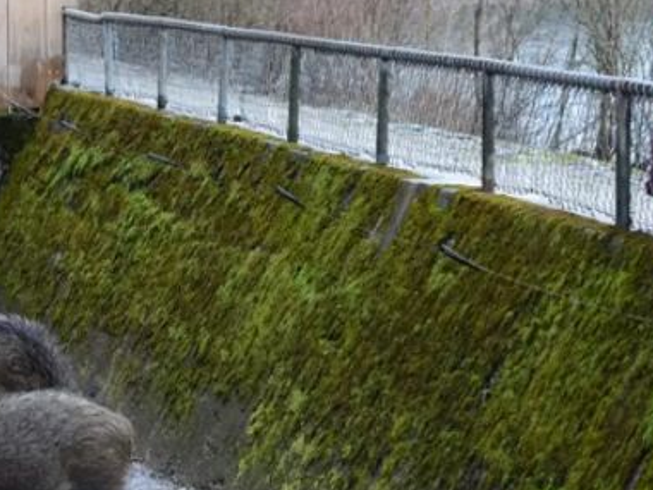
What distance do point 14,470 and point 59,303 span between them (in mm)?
5451

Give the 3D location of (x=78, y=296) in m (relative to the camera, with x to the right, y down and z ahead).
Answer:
(-1.63, 0.34, 15.32)

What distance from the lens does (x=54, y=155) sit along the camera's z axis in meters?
17.7

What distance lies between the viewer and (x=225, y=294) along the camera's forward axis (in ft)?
42.6

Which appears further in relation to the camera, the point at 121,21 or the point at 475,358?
the point at 121,21

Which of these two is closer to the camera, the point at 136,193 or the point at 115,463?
the point at 115,463

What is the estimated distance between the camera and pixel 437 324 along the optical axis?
1032 cm

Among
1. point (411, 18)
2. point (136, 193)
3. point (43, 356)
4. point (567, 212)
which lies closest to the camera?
point (567, 212)

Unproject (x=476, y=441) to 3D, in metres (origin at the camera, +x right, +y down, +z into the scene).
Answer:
(0.61, 0.80, 9.56)

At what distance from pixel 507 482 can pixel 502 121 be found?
2.14 meters

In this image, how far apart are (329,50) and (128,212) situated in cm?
284

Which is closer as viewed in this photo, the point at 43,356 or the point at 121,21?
the point at 43,356

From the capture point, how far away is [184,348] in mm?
13262

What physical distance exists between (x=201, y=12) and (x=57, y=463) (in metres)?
15.4

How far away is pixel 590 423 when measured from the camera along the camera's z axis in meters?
8.70

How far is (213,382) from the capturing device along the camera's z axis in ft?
41.5

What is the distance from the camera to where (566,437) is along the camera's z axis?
883cm

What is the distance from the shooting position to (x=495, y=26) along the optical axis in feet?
80.9

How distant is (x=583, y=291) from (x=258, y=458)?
9.92 ft

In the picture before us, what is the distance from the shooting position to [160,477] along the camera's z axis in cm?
1272

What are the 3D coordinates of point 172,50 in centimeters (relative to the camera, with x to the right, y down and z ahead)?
(-106, -133, 1602)

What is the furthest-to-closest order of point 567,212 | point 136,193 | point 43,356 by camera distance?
1. point 136,193
2. point 43,356
3. point 567,212

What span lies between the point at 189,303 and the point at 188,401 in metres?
0.78
